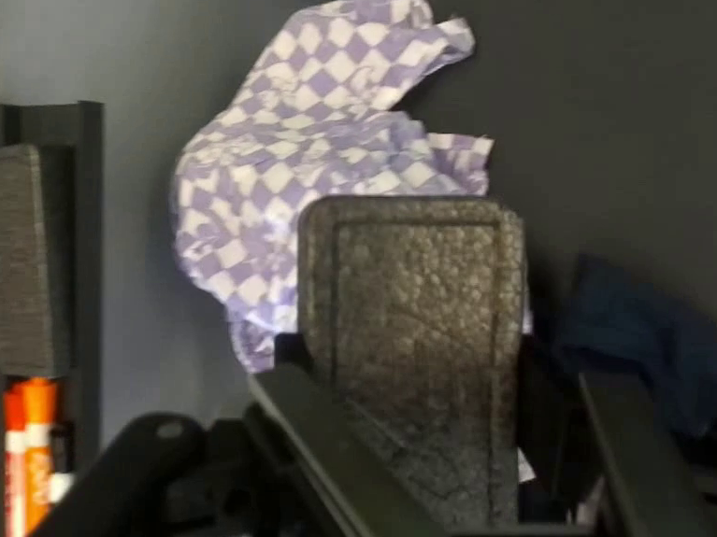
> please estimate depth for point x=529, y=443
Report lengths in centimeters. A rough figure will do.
Around 16 cm.
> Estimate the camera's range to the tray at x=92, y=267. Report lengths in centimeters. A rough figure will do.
Looks like 37 cm.
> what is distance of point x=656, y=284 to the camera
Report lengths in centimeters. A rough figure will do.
Depth: 39 cm.
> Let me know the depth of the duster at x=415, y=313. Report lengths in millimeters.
It's roughly 161 mm from the lens.
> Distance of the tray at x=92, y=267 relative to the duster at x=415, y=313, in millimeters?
My estimate is 269 mm.
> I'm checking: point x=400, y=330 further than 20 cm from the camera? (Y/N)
N
